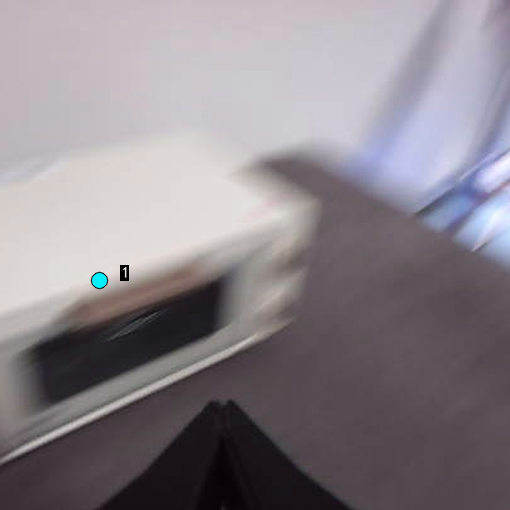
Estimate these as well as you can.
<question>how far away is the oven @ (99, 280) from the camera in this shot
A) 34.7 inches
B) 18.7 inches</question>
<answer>B)</answer>
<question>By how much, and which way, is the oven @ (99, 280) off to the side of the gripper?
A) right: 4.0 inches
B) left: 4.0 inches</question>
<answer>B)</answer>
